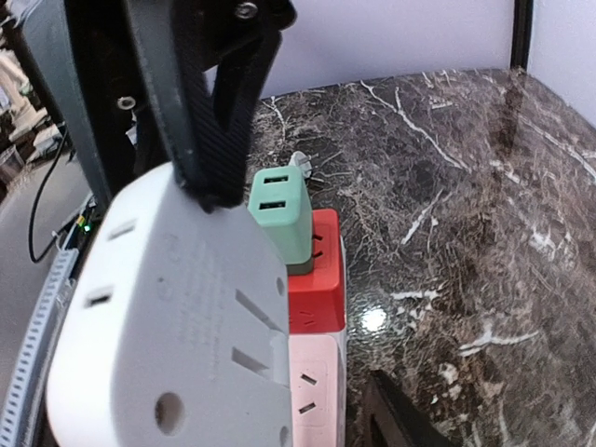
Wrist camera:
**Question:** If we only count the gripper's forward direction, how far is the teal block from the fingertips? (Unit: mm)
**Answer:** 75

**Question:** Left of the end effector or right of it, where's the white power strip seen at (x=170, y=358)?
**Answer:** left

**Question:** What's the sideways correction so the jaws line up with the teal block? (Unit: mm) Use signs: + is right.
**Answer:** -5

